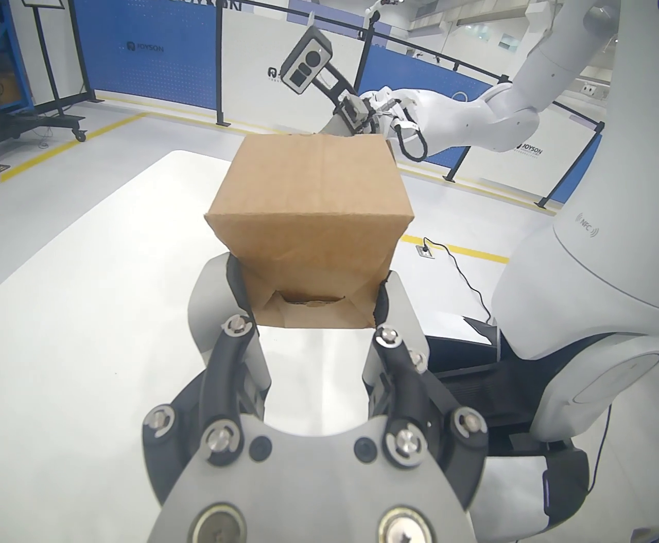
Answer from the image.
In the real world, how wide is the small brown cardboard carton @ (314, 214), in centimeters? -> 7.1 cm.
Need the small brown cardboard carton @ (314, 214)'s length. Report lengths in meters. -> 0.105 m.
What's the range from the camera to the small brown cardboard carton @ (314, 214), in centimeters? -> 8.6 cm.
